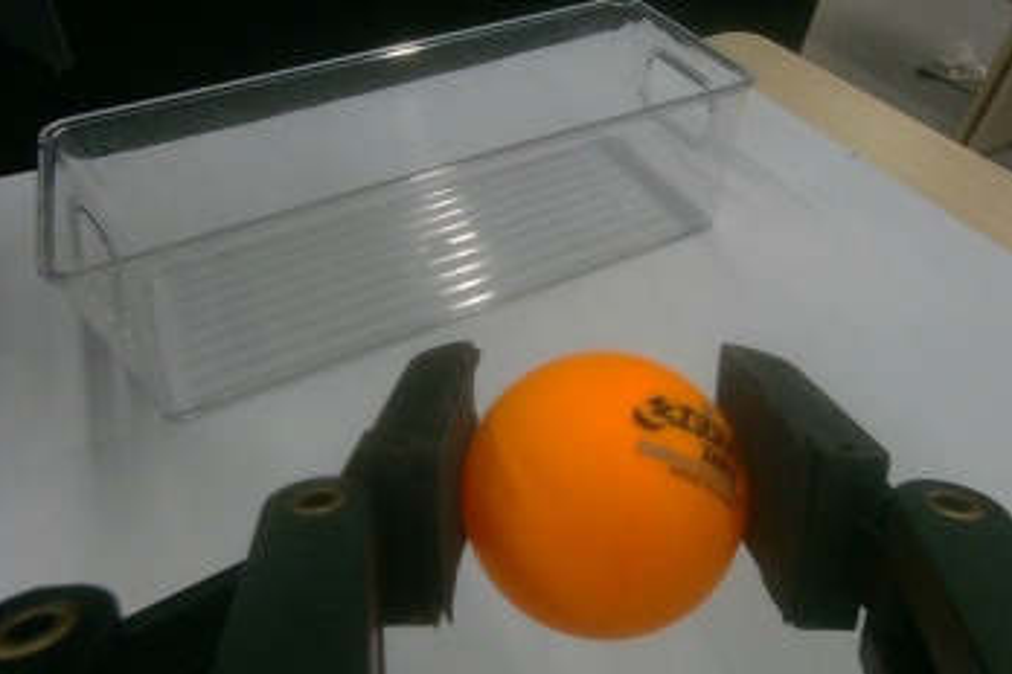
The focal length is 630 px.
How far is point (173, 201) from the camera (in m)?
0.271
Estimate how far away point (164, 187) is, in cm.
26.5
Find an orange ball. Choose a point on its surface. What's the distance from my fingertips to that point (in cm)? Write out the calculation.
Where the fingertips would meet: pixel (586, 385), depth ≈ 11.2 cm
Orange ball: pixel (603, 486), depth ≈ 7.2 cm
Ahead = object depth - fingertip depth = 7.2 - 11.2 = -4.0 cm
Right of the fingertips ≈ -0.1 cm
Down from the fingertips ≈ 0.9 cm
Straight-line distance = √(ahead² + right² + down²) = √((-4.0)² + (-0.1)² + 0.9²) = 4.1 cm
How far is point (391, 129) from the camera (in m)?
0.296
